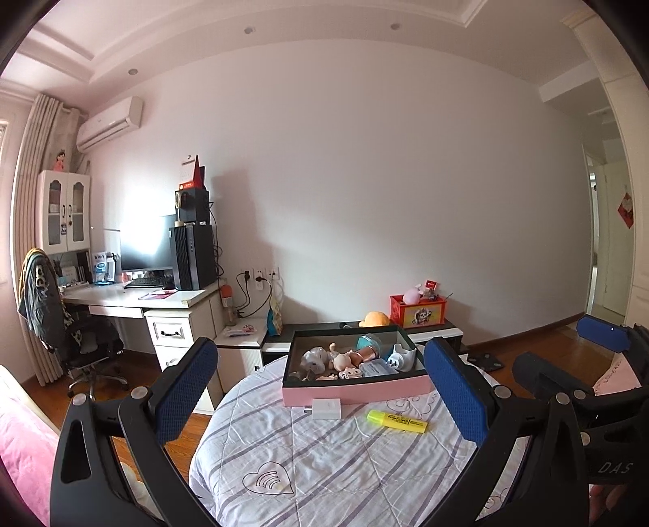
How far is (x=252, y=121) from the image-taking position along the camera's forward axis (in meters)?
1.50

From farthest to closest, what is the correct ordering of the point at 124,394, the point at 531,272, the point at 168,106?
the point at 531,272 → the point at 168,106 → the point at 124,394

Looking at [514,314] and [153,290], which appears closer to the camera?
[153,290]

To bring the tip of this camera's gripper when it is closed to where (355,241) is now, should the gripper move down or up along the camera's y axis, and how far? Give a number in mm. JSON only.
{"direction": "up", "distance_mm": 199}

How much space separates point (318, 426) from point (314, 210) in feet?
4.51

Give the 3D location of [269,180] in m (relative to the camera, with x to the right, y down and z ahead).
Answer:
(-0.325, -0.566, 1.553)

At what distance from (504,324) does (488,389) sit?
7.554 ft

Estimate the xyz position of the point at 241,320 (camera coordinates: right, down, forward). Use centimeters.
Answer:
(-51.7, 35.6, 158.9)

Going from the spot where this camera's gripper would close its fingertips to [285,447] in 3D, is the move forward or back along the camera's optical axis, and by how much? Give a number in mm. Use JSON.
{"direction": "forward", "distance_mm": 174}

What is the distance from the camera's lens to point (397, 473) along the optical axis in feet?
0.78

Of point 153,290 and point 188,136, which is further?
point 188,136

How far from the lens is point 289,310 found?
1657 mm

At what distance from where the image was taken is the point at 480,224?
159.0cm

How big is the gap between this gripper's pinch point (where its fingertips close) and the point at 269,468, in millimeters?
286

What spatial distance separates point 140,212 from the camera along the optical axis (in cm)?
156.7

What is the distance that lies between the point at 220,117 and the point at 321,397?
1.86 metres

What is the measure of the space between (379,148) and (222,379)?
1.80m

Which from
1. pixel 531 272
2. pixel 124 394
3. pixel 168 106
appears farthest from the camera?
pixel 531 272

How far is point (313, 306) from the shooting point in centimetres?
165.4

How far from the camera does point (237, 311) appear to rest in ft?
5.32

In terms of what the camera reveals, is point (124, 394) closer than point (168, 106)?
Yes

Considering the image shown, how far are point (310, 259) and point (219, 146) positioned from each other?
1.03 m

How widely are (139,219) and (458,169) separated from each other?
2.48m

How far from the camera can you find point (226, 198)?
61.54 inches

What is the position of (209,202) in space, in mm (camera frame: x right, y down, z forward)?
(-704, -412, 1468)

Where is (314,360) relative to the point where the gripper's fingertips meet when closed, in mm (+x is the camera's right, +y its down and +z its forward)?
(-8, 165, 377)

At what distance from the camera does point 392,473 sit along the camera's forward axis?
0.24 meters
